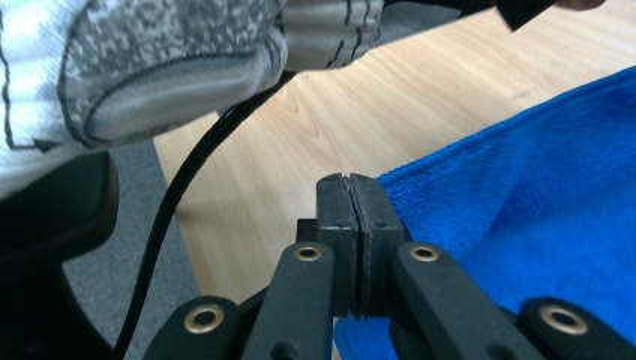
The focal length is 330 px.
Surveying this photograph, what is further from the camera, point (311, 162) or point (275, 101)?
point (275, 101)

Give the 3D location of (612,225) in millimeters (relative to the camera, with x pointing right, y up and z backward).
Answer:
(194, -30, -212)

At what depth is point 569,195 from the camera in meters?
0.228

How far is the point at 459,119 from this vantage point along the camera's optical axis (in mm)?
289

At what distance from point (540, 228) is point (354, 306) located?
191 mm

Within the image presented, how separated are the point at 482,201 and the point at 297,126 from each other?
0.163 metres

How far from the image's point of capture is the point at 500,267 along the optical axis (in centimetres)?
19.9

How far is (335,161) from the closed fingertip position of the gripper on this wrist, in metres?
0.155

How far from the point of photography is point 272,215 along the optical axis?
0.234 m

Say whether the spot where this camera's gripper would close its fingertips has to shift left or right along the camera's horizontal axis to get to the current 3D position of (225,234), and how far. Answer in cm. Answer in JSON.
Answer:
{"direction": "left", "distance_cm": 7.2}

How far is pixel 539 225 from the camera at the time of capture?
0.709 ft

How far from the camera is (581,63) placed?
335mm

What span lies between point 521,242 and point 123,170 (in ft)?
4.146

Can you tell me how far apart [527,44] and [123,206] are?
3.717ft

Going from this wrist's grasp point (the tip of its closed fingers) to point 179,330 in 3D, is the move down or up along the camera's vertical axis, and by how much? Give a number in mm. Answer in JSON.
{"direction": "down", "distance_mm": 18}

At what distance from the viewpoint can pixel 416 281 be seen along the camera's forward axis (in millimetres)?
61

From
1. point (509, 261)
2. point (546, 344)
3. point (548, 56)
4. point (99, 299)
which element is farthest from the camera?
point (99, 299)

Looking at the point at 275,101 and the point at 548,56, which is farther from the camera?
the point at 548,56

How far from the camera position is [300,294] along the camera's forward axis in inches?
2.30

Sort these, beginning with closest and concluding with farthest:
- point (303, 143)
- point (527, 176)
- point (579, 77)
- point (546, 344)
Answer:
point (546, 344)
point (527, 176)
point (303, 143)
point (579, 77)

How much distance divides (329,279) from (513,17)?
0.205 meters

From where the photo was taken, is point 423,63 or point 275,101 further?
point 423,63

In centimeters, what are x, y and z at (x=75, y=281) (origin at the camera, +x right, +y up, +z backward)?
(-67.2, -28.2, -89.9)

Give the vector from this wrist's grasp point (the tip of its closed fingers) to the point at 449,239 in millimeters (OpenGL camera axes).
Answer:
(77, -32, -98)

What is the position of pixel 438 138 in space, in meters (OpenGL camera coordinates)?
(0.102, 0.035, -0.274)

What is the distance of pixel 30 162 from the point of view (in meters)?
0.121

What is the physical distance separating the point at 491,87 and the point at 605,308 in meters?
0.212
